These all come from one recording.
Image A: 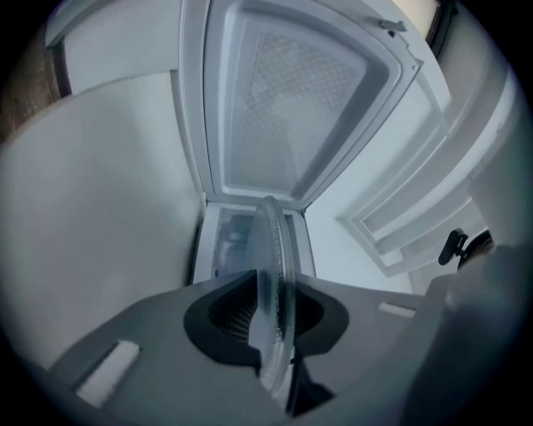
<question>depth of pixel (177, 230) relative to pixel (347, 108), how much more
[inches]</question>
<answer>2.5 inches</answer>
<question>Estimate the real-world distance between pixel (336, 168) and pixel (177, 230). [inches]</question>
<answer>10.9 inches</answer>
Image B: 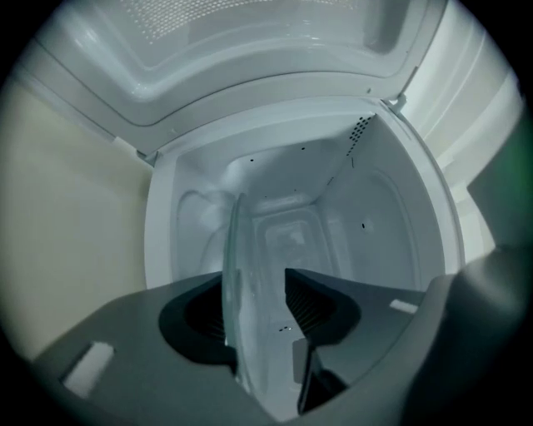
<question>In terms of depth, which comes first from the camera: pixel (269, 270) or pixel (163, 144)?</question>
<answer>pixel (163, 144)</answer>
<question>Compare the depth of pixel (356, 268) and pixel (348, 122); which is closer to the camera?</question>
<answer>pixel (348, 122)</answer>
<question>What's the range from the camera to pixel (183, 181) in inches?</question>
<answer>3.5 inches</answer>
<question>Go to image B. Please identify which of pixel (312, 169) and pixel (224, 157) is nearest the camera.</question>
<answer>pixel (224, 157)</answer>
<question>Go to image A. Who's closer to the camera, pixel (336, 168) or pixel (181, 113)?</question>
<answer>pixel (181, 113)</answer>
